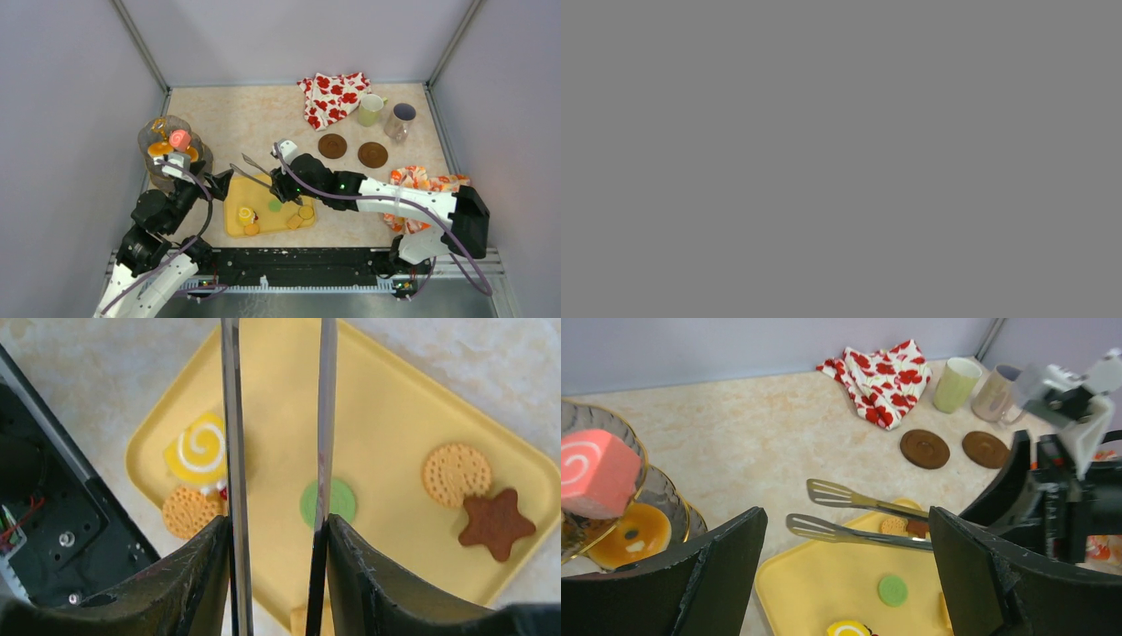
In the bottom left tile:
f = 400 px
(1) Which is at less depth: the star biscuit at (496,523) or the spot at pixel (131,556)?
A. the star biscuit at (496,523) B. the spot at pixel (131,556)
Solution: A.
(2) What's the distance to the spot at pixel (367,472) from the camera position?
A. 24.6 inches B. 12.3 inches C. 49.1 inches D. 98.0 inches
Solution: B.
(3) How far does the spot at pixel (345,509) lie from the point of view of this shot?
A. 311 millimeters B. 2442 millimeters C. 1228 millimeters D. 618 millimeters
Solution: A.
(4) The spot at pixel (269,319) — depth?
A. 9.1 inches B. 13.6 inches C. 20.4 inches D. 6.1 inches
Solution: B.
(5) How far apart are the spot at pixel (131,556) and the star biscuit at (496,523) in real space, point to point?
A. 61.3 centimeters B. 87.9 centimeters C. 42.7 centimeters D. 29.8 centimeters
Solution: D.
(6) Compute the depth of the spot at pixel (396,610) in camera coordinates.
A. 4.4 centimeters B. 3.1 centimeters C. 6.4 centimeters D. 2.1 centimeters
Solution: C.
